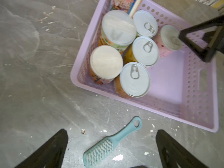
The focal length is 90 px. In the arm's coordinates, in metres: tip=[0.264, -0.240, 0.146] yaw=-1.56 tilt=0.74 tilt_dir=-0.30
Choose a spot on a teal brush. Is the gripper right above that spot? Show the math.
Teal brush: pixel (106, 146)
Spot straight below the gripper: (94, 116)
Gap right in the image ≈ 0.027 m
Gap up in the image ≈ -0.059 m
Image right, in the arm's axes = (cos(yaw), sin(yaw)) = (cos(-1.56), sin(-1.56)) = (0.011, -1.000)
Image up, in the arm's axes = (-sin(yaw), cos(yaw)) = (1.000, 0.011)
Move = gap right * image right + gap up * image up = 0.027 * (0.011, -1.000) + (-0.059) * (1.000, 0.011) = (-0.059, -0.028) m
Goal = tip + move = (0.264, -0.240) + (-0.059, -0.028) = (0.205, -0.268) m
Length of the move = sqrt((-0.059)^2 + (-0.028)^2) = 0.065 m
Lined up (within 0.02 m)? 0.065 >= 0.02, so no
